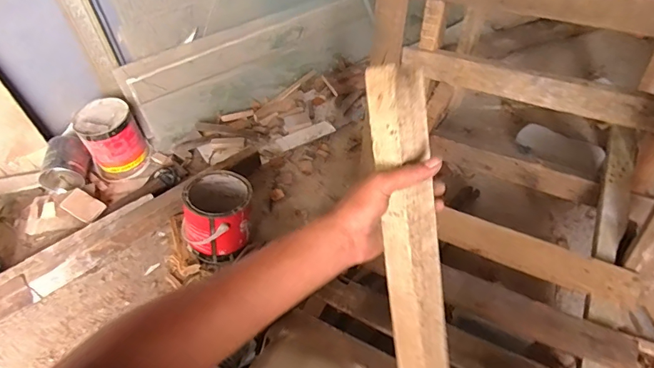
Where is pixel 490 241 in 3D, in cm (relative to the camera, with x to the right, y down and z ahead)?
(31.4, 11.1, 82.3)

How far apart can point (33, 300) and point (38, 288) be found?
0.116ft

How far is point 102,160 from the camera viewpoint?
1193 mm

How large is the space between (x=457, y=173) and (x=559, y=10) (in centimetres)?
50.3

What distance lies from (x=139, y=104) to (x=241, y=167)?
39.1 centimetres

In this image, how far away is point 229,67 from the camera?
1.368 metres

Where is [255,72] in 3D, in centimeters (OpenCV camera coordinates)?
(-23.3, -36.3, 139.6)

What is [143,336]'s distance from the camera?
332mm

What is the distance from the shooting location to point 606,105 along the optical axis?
810 mm

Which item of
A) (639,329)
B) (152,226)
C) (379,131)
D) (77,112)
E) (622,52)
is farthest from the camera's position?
(622,52)

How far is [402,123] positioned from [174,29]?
111.8 centimetres

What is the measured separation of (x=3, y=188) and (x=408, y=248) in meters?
1.258

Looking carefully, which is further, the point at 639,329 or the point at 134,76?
the point at 134,76

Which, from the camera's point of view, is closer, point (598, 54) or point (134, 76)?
point (134, 76)

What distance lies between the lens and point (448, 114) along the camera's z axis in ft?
4.249

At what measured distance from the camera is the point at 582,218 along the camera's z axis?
104.3 cm

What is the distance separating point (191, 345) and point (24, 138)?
111.6cm

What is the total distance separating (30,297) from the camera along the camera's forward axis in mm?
970

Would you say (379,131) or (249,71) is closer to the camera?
(379,131)

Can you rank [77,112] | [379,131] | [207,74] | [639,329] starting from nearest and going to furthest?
[379,131]
[639,329]
[77,112]
[207,74]

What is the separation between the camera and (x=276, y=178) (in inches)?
47.14

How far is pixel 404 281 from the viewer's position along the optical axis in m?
0.442

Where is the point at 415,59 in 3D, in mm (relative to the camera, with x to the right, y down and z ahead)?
(197, -276, 954)
